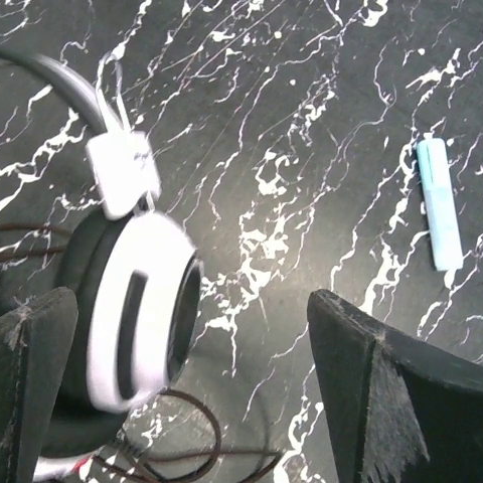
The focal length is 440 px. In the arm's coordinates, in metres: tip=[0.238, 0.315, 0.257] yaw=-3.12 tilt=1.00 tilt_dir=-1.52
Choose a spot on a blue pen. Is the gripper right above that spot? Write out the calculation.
Blue pen: at (432, 155)
Where the gripper would land: (211, 301)
Error right in the image ~ 0.197 m
Error up in the image ~ 0.126 m
Image right, in the arm's axes = (cos(yaw), sin(yaw)) = (cos(-3.12), sin(-3.12)) = (-1.000, -0.022)
Image up, in the arm's axes = (-sin(yaw), cos(yaw)) = (0.022, -1.000)
Move = error right * image right + error up * image up = 0.197 * (-1.000, -0.022) + 0.126 * (0.022, -1.000) = (-0.194, -0.130) m
Goal = tip + move = (0.238, 0.315) + (-0.194, -0.130) = (0.044, 0.185) m
Distance to move = sqrt((-0.194)**2 + (-0.130)**2) = 0.234 m
Lined up (within 0.02 m)? 0.234 >= 0.02, so no
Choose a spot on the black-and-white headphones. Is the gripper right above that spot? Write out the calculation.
Black-and-white headphones: at (130, 271)
Where the gripper would land: (211, 301)
Error right in the image ~ -0.026 m
Error up in the image ~ 0.012 m
Image right, in the arm's axes = (cos(yaw), sin(yaw)) = (cos(-3.12), sin(-3.12)) = (-1.000, -0.022)
Image up, in the arm's axes = (-sin(yaw), cos(yaw)) = (0.022, -1.000)
Move = error right * image right + error up * image up = -0.026 * (-1.000, -0.022) + 0.012 * (0.022, -1.000) = (0.026, -0.011) m
Goal = tip + move = (0.238, 0.315) + (0.026, -0.011) = (0.264, 0.304) m
Distance to move = sqrt(0.026**2 + (-0.011)**2) = 0.028 m
Lined up (within 0.02 m)? 0.028 >= 0.02, so no
